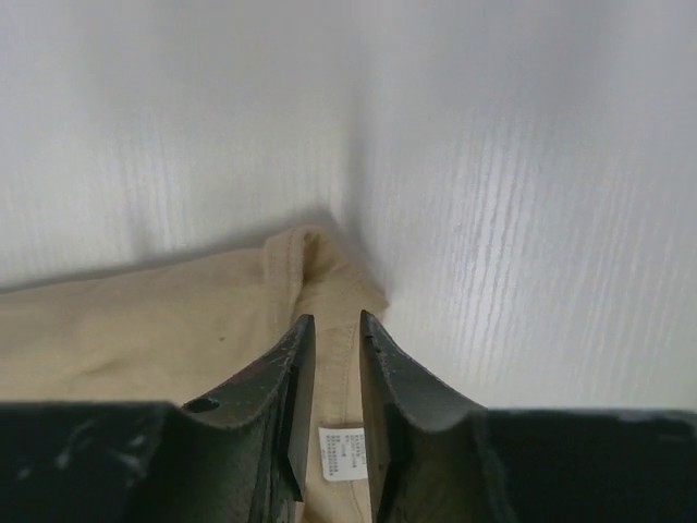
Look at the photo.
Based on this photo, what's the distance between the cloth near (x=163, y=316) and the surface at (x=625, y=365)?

0.213 m.

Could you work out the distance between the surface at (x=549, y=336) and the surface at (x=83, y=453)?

0.196 m.

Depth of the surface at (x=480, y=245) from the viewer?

0.181 m.

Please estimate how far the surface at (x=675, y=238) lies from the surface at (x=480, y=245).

0.079 m.

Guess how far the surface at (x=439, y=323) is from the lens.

0.194 m.

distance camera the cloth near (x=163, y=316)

0.195 m.

